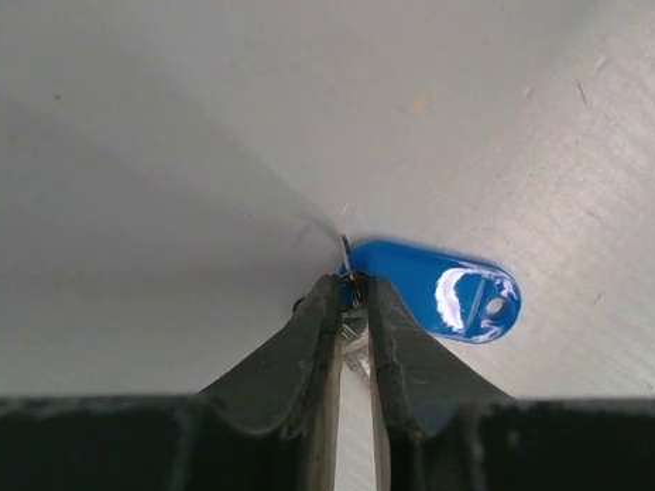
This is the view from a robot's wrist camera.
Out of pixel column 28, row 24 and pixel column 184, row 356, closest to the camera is pixel column 28, row 24.
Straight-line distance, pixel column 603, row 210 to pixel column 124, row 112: five inches.
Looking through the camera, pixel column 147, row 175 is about six inches away.
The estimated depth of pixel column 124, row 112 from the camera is six inches.
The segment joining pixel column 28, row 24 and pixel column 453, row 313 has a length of five inches.
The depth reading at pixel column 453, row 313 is six inches.
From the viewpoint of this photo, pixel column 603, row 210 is six inches away.
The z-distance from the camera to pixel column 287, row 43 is six inches.
